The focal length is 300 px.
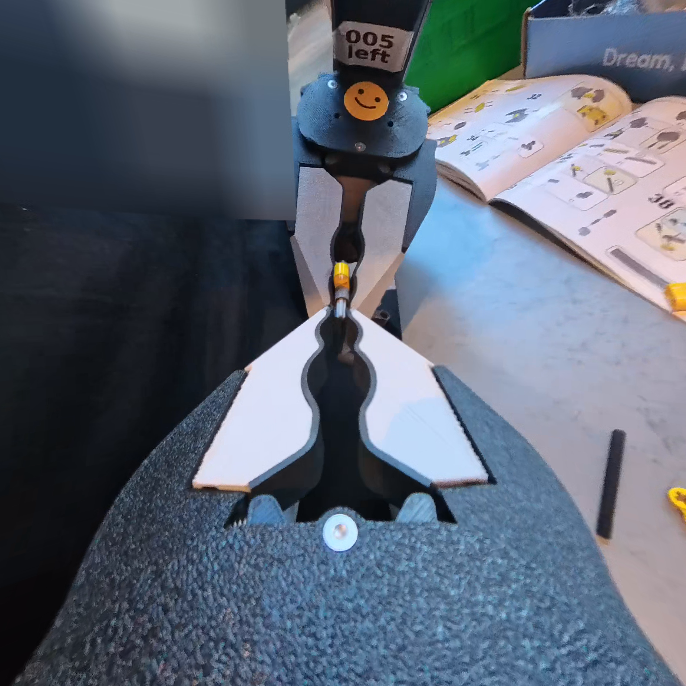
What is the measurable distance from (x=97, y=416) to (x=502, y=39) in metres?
0.495

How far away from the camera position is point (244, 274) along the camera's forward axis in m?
0.164

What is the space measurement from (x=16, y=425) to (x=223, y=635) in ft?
0.298

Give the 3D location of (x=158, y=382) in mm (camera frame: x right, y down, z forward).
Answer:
(-75, 16, 121)

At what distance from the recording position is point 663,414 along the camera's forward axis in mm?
137

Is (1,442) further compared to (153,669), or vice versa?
(1,442)

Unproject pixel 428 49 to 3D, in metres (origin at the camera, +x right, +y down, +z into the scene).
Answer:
(0.092, -0.316, 0.319)

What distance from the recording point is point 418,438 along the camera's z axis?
0.241 ft

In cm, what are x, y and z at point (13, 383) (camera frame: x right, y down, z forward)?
(-9.5, 1.2, 8.6)

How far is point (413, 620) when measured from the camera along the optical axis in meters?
0.042

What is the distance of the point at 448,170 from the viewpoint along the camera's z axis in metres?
0.287

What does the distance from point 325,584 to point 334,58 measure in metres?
0.229

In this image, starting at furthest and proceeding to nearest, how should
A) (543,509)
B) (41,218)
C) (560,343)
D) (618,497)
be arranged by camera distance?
(560,343), (618,497), (41,218), (543,509)

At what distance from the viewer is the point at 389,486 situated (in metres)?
0.071

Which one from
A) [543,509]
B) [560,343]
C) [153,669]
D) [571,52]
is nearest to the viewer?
[153,669]

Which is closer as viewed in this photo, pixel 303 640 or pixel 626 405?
pixel 303 640

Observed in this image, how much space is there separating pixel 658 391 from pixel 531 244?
11.9 centimetres

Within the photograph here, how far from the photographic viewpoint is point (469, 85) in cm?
35.5

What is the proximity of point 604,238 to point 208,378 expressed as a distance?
0.243 m

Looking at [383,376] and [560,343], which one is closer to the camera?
[383,376]

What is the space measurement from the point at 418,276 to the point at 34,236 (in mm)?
219

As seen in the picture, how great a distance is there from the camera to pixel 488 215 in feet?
0.807

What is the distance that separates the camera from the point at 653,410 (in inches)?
5.47
